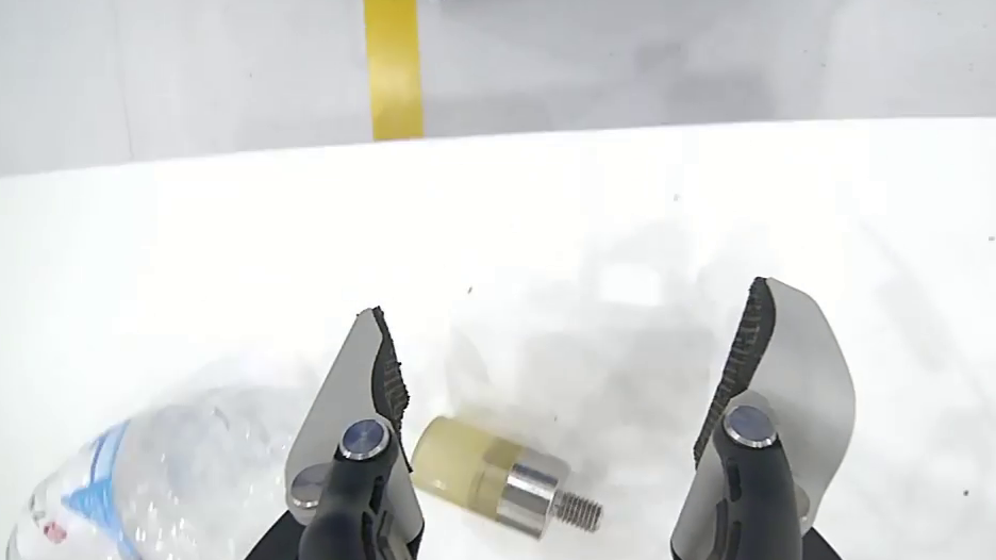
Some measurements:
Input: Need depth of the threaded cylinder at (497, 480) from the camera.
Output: Maybe 14.9 centimeters.
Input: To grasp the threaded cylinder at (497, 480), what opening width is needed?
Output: It measures about 2.3 centimeters.
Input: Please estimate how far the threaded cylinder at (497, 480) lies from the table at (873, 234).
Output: Around 12.4 centimeters, point to point.
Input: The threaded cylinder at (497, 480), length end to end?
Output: Around 6.2 centimeters, longest side.
